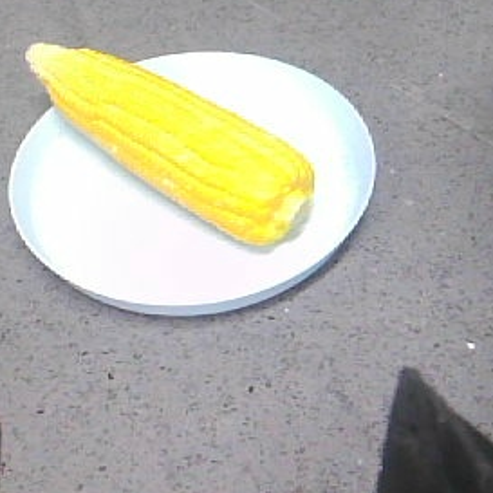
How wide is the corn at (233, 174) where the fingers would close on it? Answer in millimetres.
About 48 millimetres, judging by the image.
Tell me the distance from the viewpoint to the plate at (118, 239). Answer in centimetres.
That's 43.6 centimetres.
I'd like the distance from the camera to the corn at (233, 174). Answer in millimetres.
It's 401 millimetres away.
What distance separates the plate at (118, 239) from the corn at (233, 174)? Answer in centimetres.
I get 7.1 centimetres.
